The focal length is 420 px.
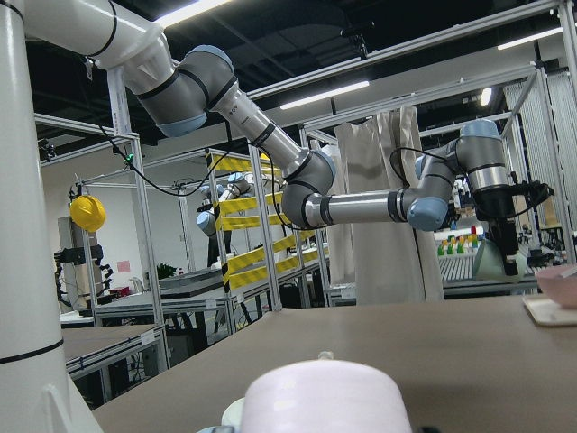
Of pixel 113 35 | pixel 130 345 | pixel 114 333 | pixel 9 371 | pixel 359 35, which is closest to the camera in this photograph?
pixel 9 371

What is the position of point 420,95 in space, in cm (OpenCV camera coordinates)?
(65.1, -59.7, 207.5)

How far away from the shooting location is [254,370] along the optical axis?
1037 mm

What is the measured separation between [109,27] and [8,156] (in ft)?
1.14

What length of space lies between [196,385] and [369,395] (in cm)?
92.2

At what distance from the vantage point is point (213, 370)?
3.566ft

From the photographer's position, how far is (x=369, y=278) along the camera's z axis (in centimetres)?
217.0

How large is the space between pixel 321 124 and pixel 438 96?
61.4 centimetres

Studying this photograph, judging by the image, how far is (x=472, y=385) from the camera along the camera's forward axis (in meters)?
0.77

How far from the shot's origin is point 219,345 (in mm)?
1329

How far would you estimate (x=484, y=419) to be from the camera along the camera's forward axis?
64.0 cm

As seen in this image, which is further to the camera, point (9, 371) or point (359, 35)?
point (359, 35)

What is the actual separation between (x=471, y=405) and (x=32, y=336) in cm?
68.3

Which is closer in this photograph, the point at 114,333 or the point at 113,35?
the point at 113,35

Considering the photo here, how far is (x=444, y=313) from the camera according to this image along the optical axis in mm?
1311

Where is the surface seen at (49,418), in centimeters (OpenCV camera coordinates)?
(-32.8, 27.7, 56.6)

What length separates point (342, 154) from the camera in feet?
7.38

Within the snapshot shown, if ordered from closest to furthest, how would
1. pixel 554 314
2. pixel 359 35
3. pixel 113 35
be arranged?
pixel 113 35 < pixel 554 314 < pixel 359 35

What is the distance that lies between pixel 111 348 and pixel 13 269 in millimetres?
1217

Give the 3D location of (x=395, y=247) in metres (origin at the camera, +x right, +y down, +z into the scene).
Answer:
(0.533, 0.163, 2.101)

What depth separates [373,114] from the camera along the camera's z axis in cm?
213.3

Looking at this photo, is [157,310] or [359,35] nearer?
[359,35]

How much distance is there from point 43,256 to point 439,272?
1772mm
